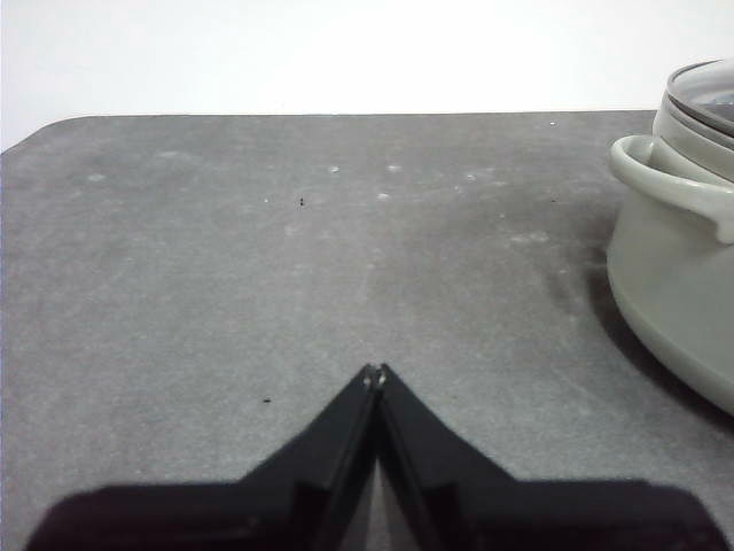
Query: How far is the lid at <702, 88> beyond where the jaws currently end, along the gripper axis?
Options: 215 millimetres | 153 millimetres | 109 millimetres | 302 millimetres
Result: 215 millimetres
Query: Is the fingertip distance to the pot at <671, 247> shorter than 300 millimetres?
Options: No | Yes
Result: Yes
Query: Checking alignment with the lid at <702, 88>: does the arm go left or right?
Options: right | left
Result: right
